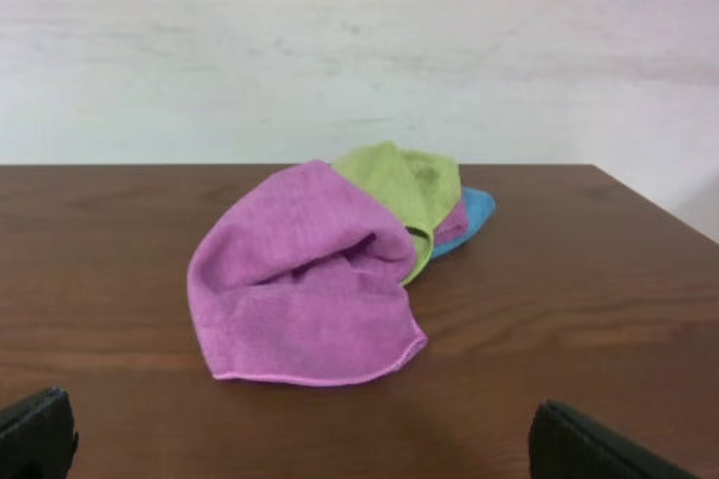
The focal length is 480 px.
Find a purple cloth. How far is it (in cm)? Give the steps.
Pixel: (301, 262)
Endpoints: (189, 291), (414, 261)
Apparent size = √((414 − 189)² + (291 − 261)²) = 227 px
Real size ≈ 17.6 cm
Distance = focal length × real size / apparent size = 480 × 17.6 / 227 = 37.2 cm
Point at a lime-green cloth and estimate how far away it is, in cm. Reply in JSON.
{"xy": [409, 177], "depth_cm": 43.4}
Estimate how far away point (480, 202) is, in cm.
46.3
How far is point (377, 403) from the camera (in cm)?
31.0
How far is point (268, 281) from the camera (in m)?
0.356
